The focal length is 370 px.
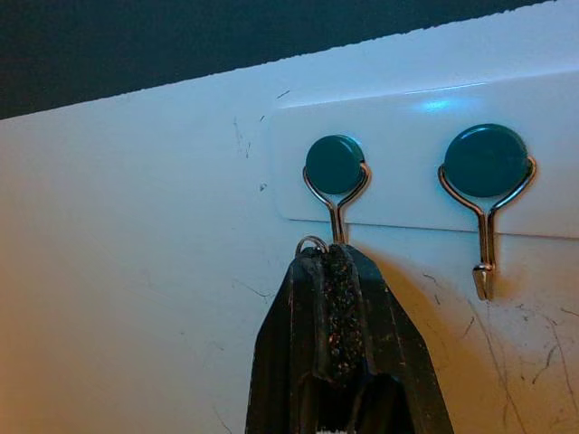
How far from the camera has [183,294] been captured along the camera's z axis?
0.551 ft

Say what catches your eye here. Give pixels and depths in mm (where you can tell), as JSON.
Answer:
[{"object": "small silver key ring", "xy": [310, 243]}, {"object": "white adhesive hook strip", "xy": [406, 108], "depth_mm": 105}]

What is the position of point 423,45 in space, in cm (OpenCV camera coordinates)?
(3.7, -4.6, 10.2)

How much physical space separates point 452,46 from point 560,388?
9.7 cm

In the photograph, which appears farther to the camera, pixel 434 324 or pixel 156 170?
pixel 156 170

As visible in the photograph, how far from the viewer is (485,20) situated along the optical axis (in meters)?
0.093

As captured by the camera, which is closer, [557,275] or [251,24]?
[557,275]

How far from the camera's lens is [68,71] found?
0.178 meters

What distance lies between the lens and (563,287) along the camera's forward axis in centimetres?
9.5

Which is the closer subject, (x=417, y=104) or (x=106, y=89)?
(x=417, y=104)

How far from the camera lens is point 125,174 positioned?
17.4 centimetres

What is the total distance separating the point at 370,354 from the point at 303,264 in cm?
3.1

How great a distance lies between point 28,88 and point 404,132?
19.9cm

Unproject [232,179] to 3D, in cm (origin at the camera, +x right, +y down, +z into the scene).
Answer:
(-2.2, -1.3, 14.2)

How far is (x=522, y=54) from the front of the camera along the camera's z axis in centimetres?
9.1

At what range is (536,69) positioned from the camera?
0.090 meters

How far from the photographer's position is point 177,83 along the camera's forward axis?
0.147 metres
